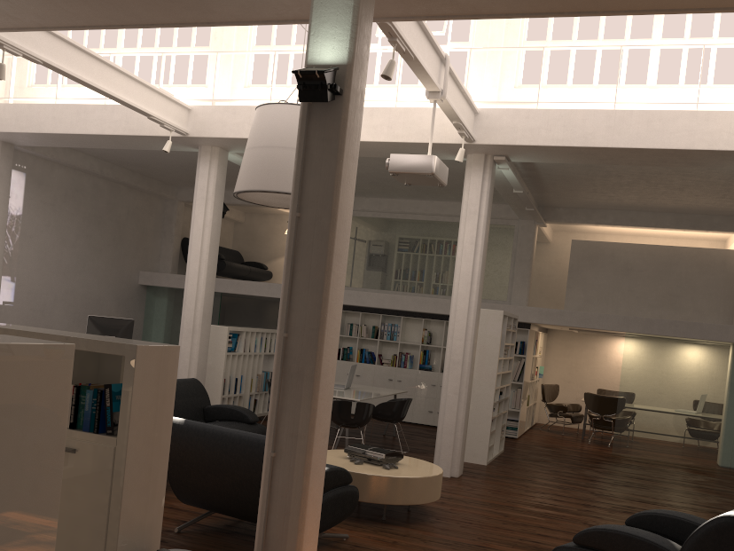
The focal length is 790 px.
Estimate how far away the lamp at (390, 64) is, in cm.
766.2
